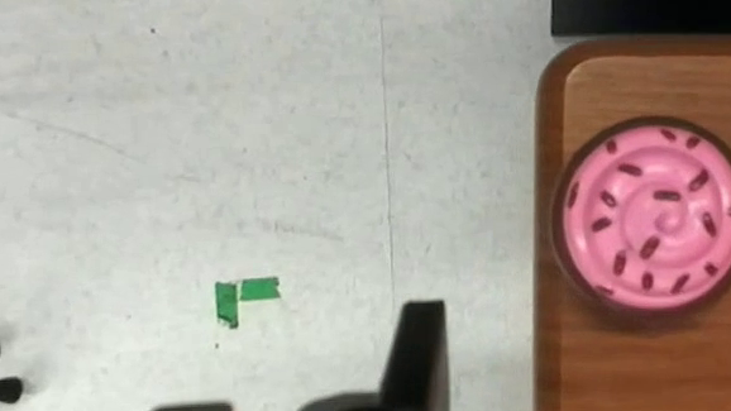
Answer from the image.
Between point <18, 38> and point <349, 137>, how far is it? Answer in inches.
approx. 15.2 inches

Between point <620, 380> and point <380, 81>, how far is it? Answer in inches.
approx. 30.6 inches

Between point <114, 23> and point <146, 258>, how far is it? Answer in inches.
approx. 10.2 inches

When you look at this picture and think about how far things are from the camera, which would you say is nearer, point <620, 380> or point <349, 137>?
point <620, 380>

